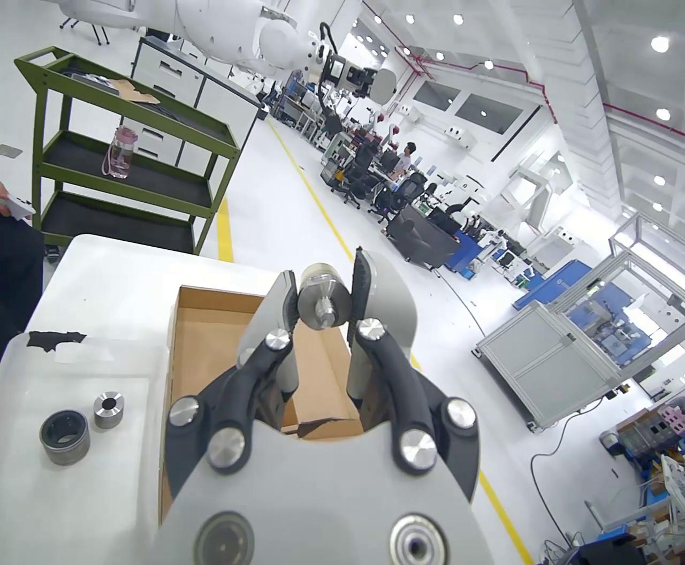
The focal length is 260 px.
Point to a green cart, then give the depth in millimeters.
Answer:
(129,155), 1037 millimeters

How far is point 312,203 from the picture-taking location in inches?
129.39

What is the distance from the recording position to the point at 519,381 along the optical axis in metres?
2.28

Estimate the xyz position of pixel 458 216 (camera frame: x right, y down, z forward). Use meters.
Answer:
(1.702, -0.765, 3.502)

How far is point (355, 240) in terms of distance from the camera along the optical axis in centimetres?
315.9

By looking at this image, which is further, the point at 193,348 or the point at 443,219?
the point at 443,219

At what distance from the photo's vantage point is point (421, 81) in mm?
6471

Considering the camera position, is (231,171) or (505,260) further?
(505,260)

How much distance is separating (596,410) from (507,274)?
3.42 m

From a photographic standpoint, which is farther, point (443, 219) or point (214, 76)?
point (443, 219)

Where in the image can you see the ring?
(65, 435)

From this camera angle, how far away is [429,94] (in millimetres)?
6388

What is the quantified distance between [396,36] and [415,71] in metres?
0.94

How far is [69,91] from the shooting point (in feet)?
2.33

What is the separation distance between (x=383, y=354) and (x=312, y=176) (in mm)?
4374

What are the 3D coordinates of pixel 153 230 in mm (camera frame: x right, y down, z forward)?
(-971, -217, 1340)

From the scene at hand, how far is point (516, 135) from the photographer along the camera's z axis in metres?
5.19

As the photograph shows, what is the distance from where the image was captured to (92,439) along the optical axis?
0.35m

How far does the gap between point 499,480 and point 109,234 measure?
8.701 ft
